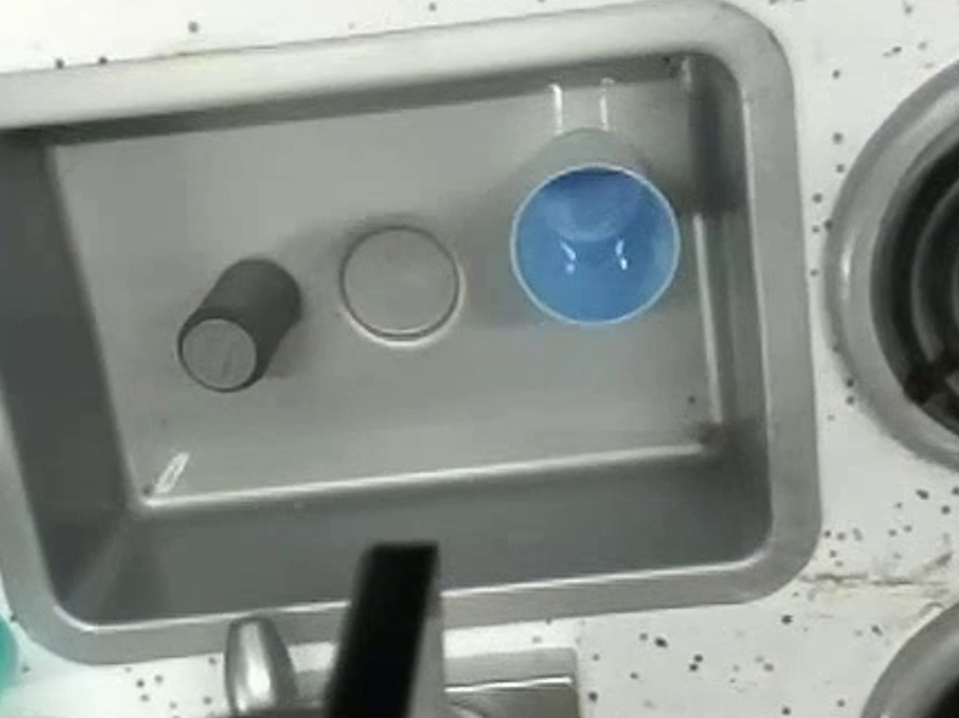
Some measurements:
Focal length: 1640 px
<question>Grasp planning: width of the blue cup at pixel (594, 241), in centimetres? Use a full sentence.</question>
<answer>A grasp on the blue cup at pixel (594, 241) requires a jaw opening of about 4.8 centimetres.</answer>
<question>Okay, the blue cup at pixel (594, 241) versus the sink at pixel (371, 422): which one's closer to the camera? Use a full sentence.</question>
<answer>Out of the blue cup at pixel (594, 241) and the sink at pixel (371, 422), closest to the camera is the blue cup.</answer>
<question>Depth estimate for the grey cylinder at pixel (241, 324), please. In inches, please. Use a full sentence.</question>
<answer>In camera coordinates, the grey cylinder at pixel (241, 324) has a depth of 19.0 inches.</answer>
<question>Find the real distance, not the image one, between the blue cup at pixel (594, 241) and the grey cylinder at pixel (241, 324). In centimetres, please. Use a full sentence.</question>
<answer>The Euclidean distance from the blue cup at pixel (594, 241) to the grey cylinder at pixel (241, 324) measures 10.7 centimetres.</answer>
